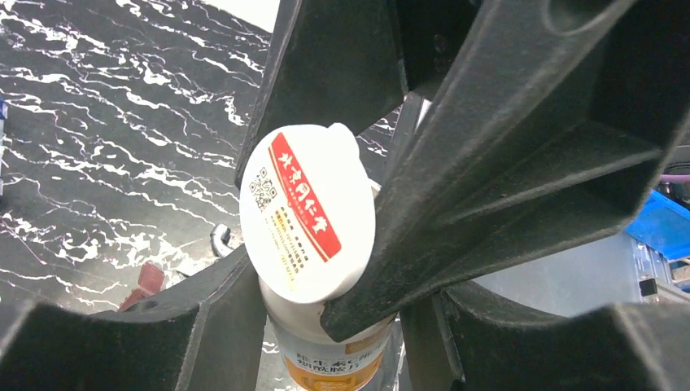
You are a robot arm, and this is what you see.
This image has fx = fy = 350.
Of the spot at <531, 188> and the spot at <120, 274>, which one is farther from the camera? the spot at <120, 274>
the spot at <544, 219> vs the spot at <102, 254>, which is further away the spot at <102, 254>
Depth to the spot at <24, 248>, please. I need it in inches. around 16.0 inches
